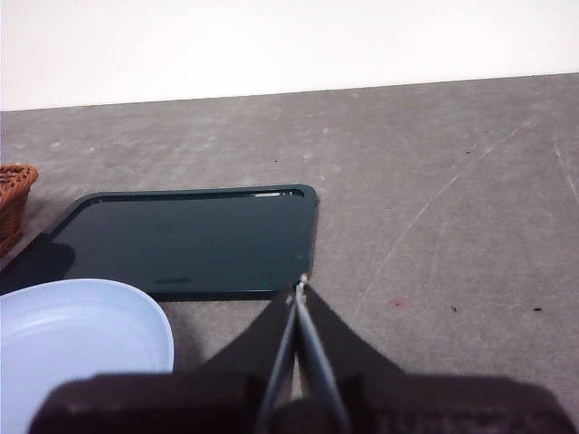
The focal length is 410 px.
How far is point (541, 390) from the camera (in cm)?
5.7
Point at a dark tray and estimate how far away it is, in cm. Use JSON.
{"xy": [180, 240], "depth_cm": 36.6}
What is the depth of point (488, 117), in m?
0.544
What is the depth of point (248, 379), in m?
0.060
